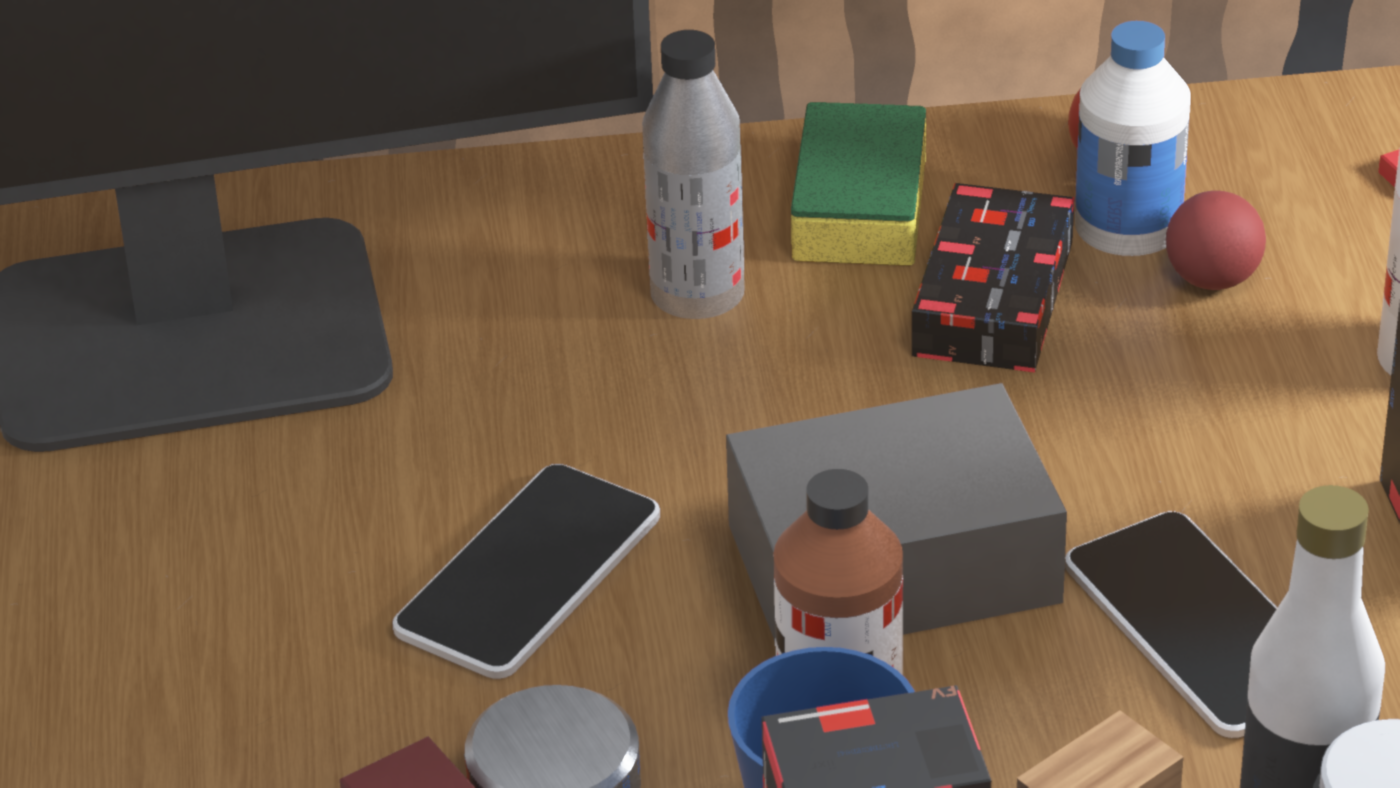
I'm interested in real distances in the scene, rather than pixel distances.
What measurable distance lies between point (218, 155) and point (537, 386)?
0.716 ft

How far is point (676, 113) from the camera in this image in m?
2.022

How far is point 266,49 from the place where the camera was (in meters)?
1.988

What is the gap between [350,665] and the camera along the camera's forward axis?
1887 millimetres

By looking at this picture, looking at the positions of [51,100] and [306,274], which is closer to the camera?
[51,100]

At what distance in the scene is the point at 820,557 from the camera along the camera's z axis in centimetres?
177.5

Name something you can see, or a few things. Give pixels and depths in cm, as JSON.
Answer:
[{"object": "sponge", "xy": [859, 183], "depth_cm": 213.3}, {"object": "bottle", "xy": [839, 574], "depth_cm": 177.4}]

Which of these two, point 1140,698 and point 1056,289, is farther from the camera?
point 1056,289

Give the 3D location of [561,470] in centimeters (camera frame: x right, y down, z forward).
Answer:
(-7.5, 4.1, 198.9)

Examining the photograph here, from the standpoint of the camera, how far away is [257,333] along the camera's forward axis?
2087mm

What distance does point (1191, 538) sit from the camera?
1.930 metres

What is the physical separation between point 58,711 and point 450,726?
0.201 meters

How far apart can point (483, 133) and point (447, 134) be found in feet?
0.067

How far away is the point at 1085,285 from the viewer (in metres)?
2.114

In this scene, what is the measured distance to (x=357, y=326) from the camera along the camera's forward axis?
6.855 feet

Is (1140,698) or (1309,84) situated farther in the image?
(1309,84)

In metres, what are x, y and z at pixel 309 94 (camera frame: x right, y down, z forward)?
(-0.214, -0.164, 2.012)

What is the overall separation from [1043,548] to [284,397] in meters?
0.445
